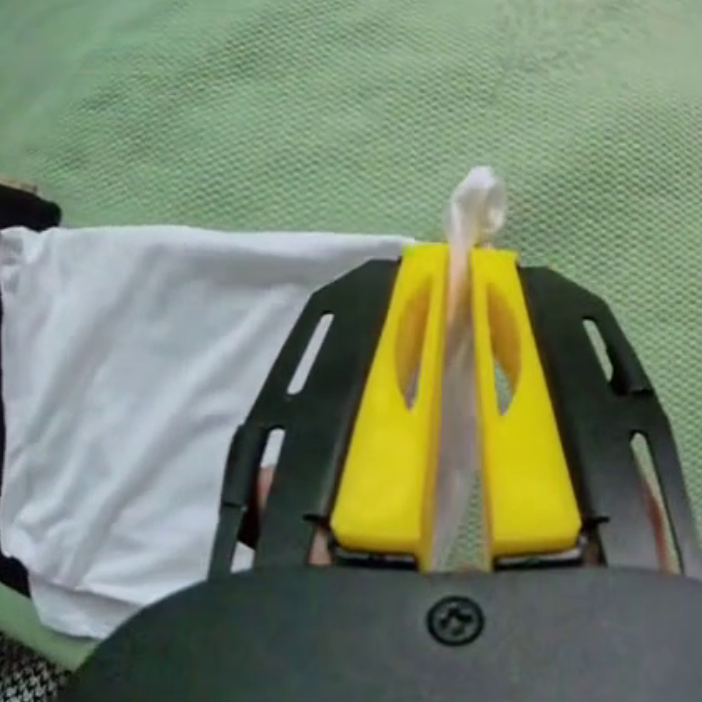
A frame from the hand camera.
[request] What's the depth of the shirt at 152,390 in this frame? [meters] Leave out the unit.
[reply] 0.380
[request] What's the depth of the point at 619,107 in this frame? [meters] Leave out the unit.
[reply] 0.311
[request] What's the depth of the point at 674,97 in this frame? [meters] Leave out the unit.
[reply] 0.302
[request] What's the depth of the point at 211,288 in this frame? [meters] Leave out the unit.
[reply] 0.368
